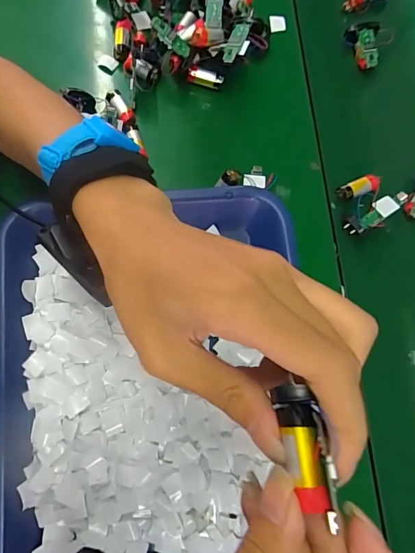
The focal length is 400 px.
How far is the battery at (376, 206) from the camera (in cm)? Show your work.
Opposite edges: (343, 223), (408, 197)
True size ~ 6.5 cm
Size in pixels = sqrt((408 - 343)**2 + (223 - 197)**2) = 70 px
Distance from the camera = focal length * true size / size in pixels = 400 * 6.5 / 70 = 37.1 cm
